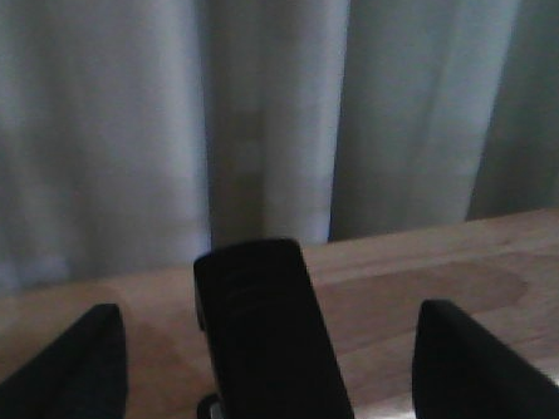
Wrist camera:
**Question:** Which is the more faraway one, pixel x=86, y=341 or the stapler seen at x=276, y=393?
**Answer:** the stapler seen at x=276, y=393

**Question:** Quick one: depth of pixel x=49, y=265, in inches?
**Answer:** approx. 17.1 in

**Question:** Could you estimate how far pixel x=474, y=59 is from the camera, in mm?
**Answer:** approx. 411 mm

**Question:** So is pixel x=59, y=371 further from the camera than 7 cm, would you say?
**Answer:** yes

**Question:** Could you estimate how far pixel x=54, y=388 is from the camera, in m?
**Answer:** approx. 0.085 m

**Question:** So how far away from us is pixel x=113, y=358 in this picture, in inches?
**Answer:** approx. 4.2 in

